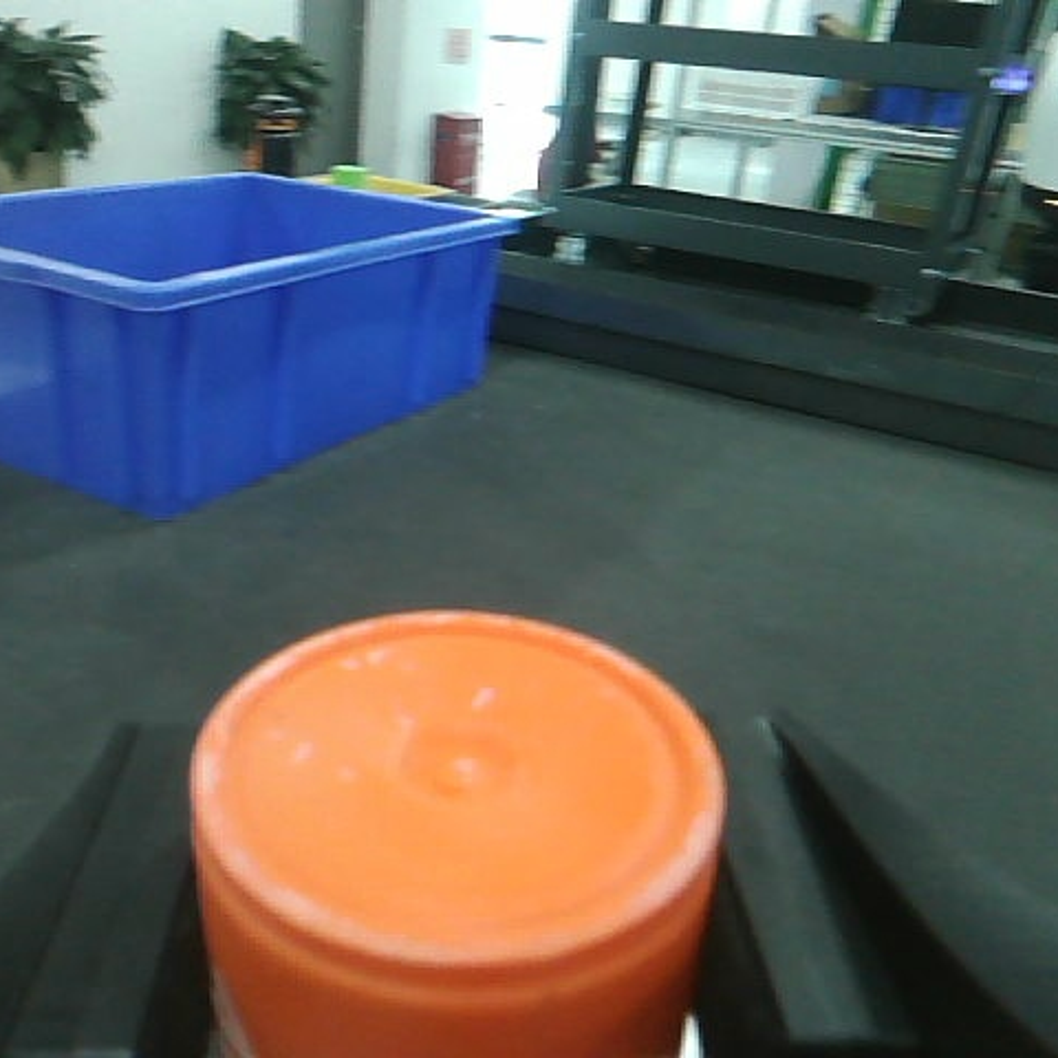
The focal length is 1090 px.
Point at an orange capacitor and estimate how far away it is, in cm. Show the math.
Pixel: (459, 796)
Edge pixels: (192, 834), (724, 834)
Size in pixels = 724 − 192 = 532 px
Actual size ≈ 4.2 cm
Depth = focal length × actual size / size in pixels = 1090 × 4.2 / 532 = 8.6 cm
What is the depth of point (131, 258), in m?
1.07
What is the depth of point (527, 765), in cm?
9.1
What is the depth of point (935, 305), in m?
1.74
